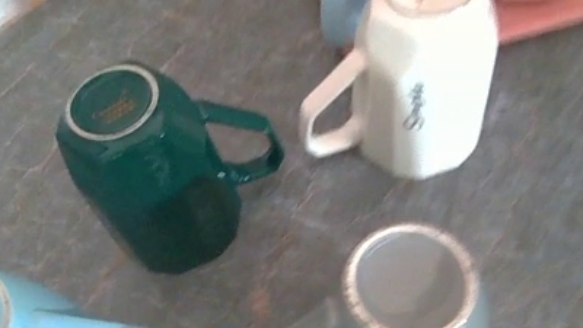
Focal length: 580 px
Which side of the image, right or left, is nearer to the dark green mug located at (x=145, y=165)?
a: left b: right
a
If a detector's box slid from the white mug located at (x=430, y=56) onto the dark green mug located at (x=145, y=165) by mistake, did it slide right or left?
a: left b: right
a
